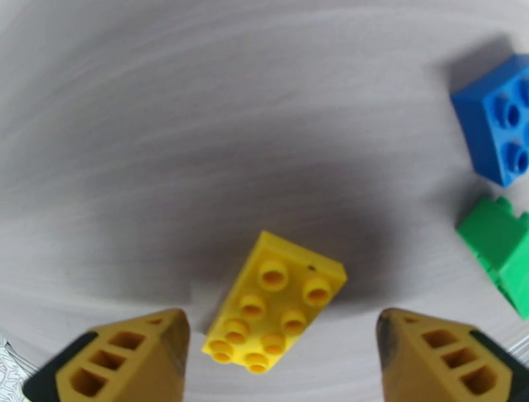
[request] If a sheet slid horizontally across the camera's lens and covered the blue brick at <500, 119> before the yellow brick at <274, 301>, which side did it come in from, left or right?
[reply] Right.
[request] After turning the image 90 degrees clockwise, is the yellow brick at <274, 301> below or above the green brick at <502, 244>?
[reply] Above.
[request] From the camera's perspective, if the gripper moves sideways to knock the green brick at <502, 244> aside, is the gripper side closest to the green brick at <502, 244> its left or right?
[reply] Right.
[request] Which statement about distance from the camera is false: the blue brick at <500, 119> is nearer or the yellow brick at <274, 301> is nearer?
[reply] The yellow brick is nearer.
[request] In 'the blue brick at <500, 119> is ___ the camera than the yellow brick at <274, 301>', which phrase, closer to or farther from, would make the sentence wrong?
[reply] Farther from.
[request] In photo terms, if a rope tied to the blue brick at <500, 119> is pulled leftwards, does the blue brick at <500, 119> move away from the centre or toward the centre?
[reply] Toward the centre.
